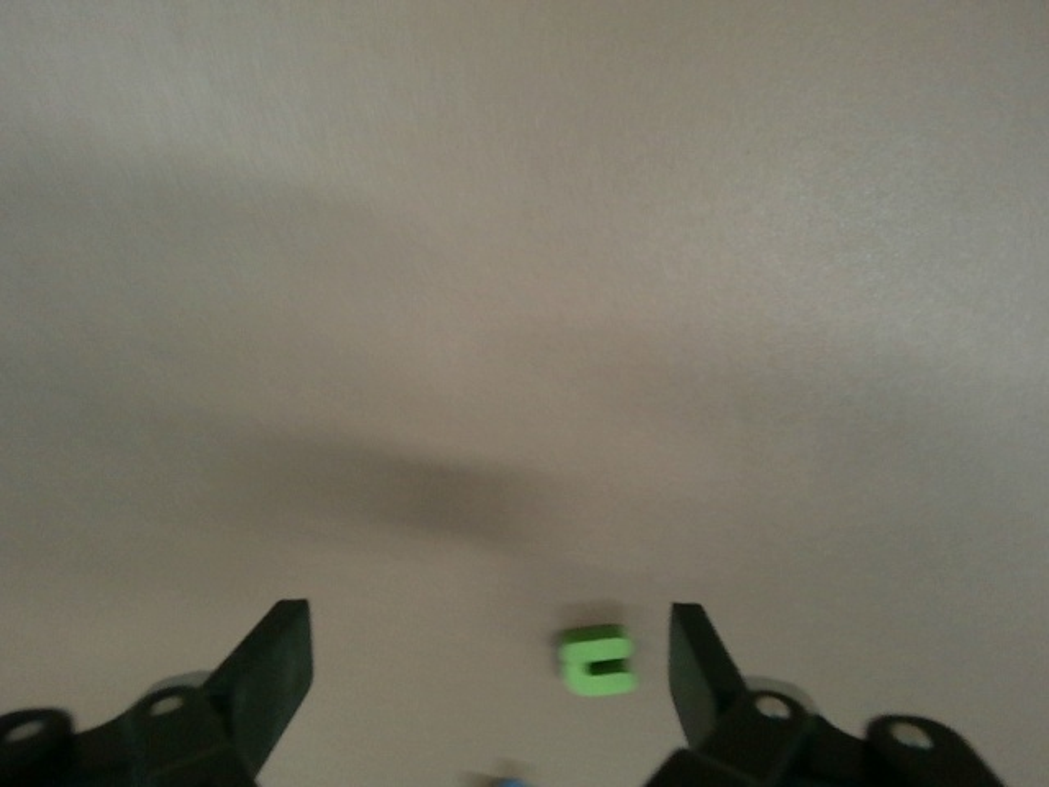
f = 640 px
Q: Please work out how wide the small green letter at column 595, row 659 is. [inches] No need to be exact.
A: 1 in
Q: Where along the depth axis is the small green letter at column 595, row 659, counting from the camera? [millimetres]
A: 223 mm
